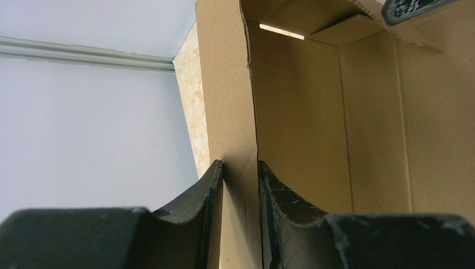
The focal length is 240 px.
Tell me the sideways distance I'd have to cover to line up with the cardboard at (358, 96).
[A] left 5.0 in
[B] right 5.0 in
[B]
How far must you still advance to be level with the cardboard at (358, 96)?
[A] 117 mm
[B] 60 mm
[A]
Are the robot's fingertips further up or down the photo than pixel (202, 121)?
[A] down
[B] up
[A]
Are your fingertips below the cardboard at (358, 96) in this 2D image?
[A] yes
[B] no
[A]
